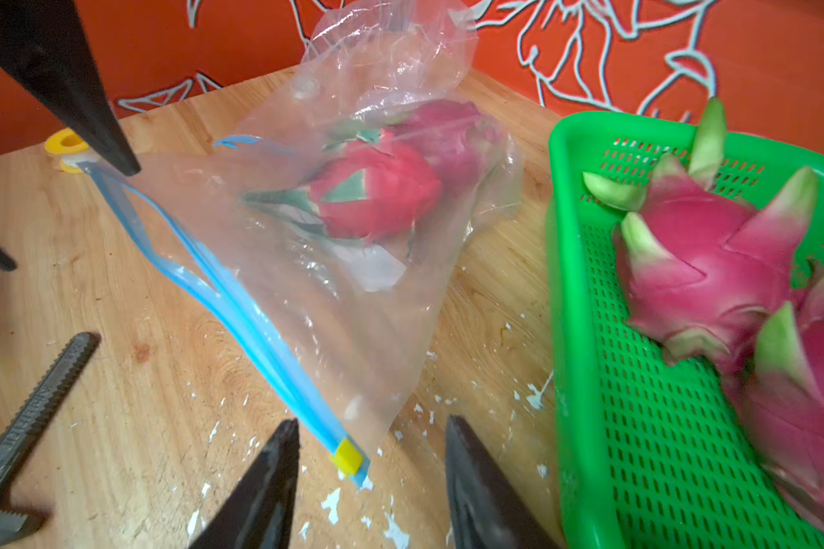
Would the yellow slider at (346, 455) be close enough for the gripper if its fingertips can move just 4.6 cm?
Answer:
nope
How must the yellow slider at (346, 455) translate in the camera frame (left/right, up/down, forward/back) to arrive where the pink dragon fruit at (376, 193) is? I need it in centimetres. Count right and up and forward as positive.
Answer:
1.5, 14.0, 11.3
